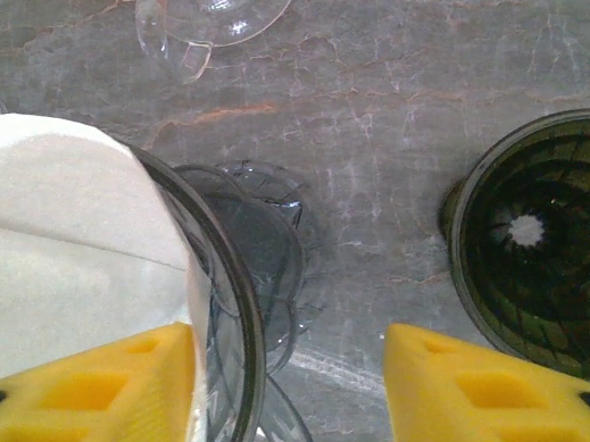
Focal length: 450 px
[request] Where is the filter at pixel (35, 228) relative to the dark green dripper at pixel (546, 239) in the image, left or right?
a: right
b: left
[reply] b: left
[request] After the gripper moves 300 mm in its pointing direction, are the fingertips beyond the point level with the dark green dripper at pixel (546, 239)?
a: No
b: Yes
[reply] b: Yes
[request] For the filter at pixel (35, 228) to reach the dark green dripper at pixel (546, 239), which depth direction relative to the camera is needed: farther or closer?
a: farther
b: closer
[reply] a: farther
